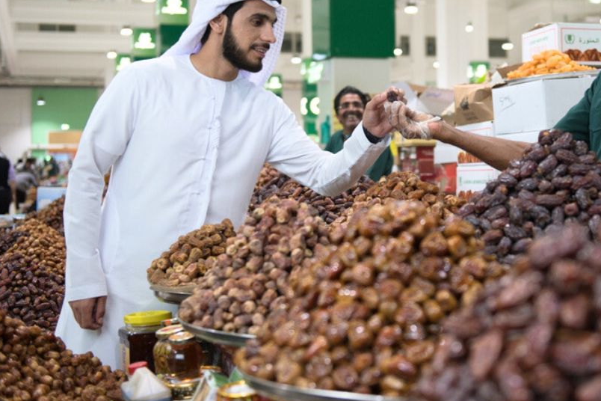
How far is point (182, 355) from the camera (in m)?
1.96
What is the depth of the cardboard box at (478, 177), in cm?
558.6
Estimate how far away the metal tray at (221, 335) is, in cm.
165.8
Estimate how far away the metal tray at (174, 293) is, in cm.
221.5
